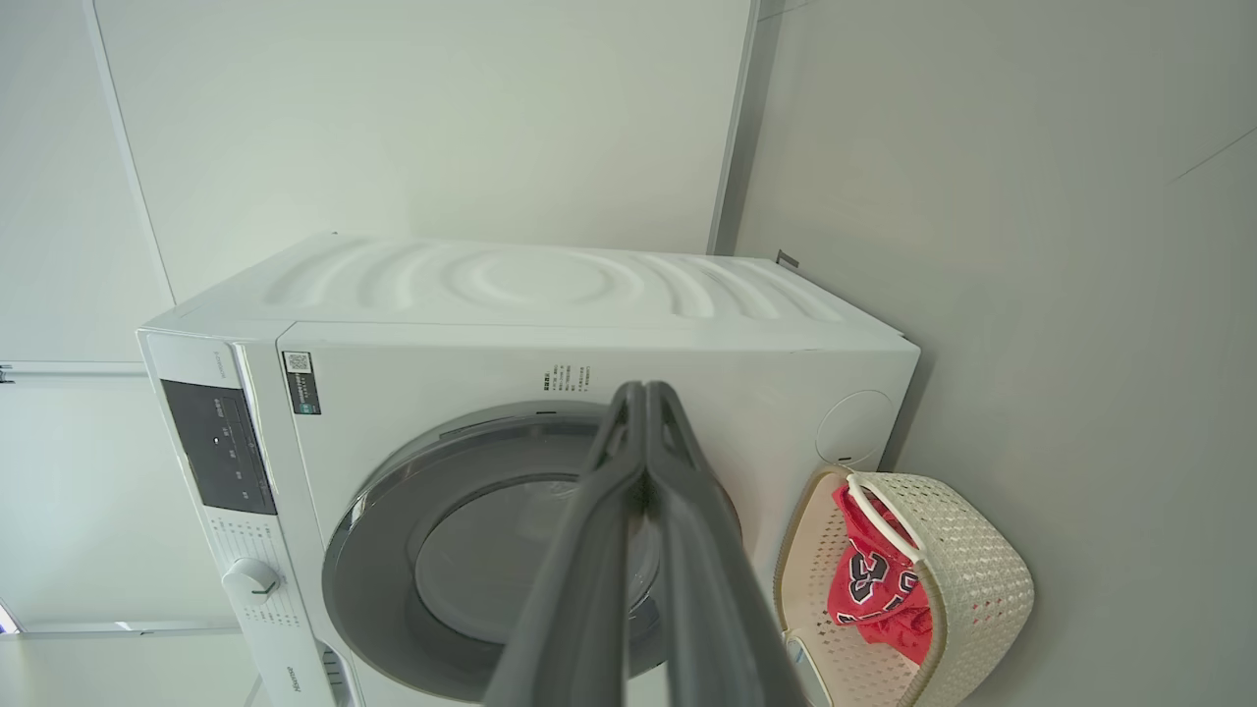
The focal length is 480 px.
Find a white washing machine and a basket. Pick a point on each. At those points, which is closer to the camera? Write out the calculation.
White washing machine: pixel (390, 374), depth: about 45.4 cm
Basket: pixel (857, 674), depth: about 54.4 cm
Comparison: 45.4 < 54.4
Closer to the camera: white washing machine
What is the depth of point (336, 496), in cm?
50.8
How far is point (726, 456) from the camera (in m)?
0.526
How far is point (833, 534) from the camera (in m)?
0.557
